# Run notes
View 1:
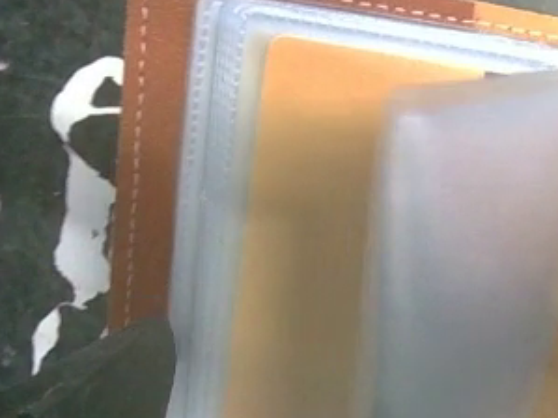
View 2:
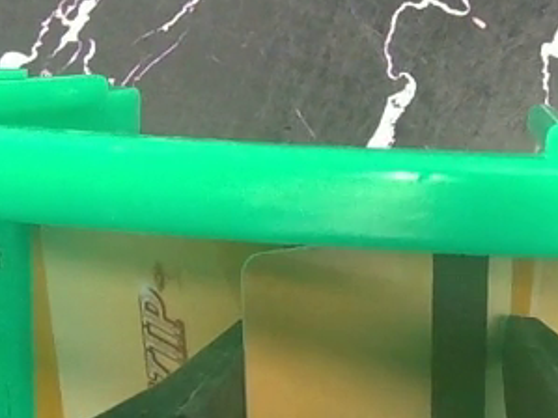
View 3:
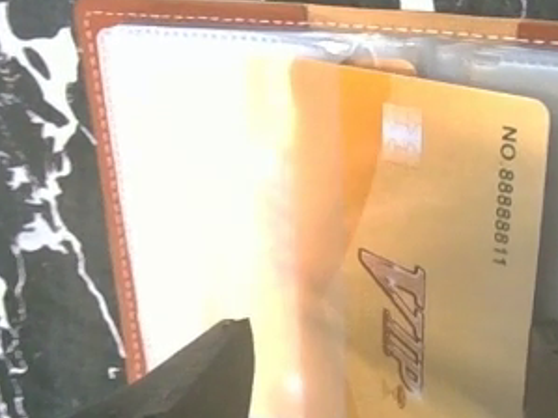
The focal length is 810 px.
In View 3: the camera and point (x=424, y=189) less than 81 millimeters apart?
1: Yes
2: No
2: No
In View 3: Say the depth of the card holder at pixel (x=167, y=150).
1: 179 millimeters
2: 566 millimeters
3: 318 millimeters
1: 179 millimeters
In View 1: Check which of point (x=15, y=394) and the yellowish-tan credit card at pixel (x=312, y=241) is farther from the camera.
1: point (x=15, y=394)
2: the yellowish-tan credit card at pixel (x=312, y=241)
2: the yellowish-tan credit card at pixel (x=312, y=241)
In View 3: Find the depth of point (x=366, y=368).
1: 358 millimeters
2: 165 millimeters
2: 165 millimeters
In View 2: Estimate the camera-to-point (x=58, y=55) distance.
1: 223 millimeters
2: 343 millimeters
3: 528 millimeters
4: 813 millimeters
1: 223 millimeters
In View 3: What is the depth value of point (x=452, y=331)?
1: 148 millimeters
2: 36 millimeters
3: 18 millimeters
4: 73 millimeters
1: 148 millimeters
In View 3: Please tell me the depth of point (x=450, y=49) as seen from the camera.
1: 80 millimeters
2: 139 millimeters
2: 139 millimeters
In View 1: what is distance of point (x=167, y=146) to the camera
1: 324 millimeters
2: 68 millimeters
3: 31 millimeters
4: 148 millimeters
4: 148 millimeters
